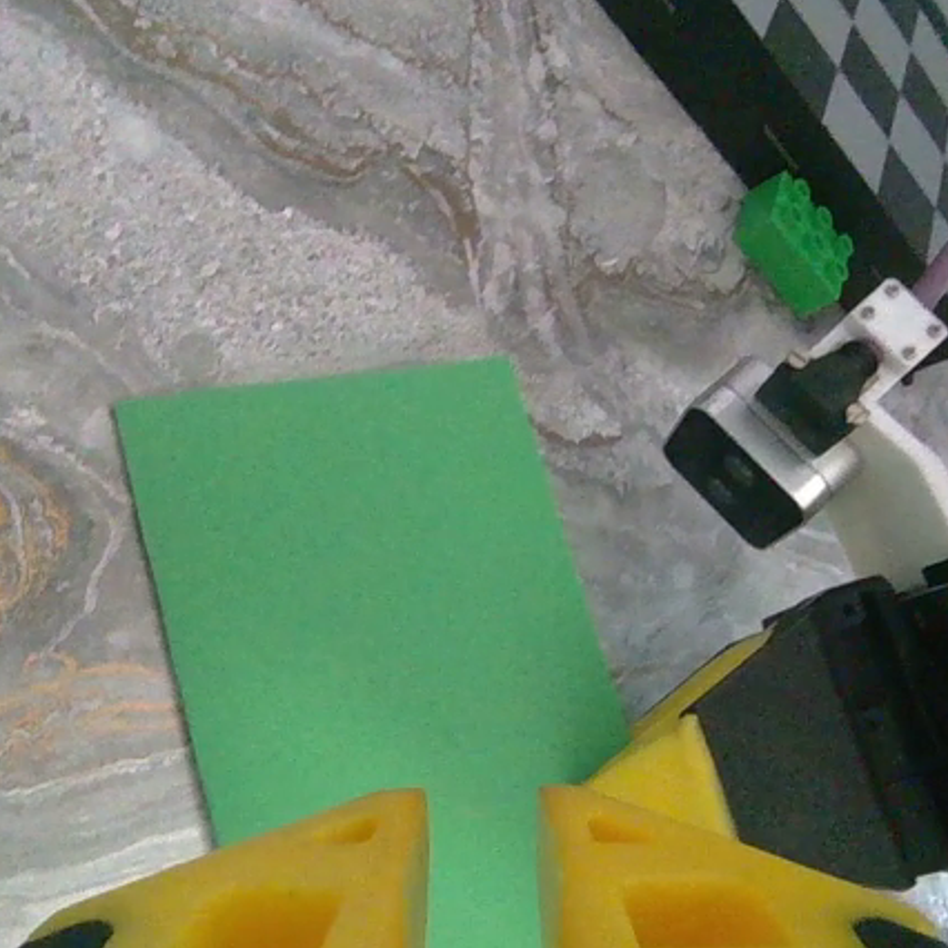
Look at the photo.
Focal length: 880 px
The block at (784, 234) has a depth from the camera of 14 in.
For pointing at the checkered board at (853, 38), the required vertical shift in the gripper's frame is up.
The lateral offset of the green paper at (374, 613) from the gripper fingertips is 1 in left.
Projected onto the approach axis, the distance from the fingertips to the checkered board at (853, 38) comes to 14 in.
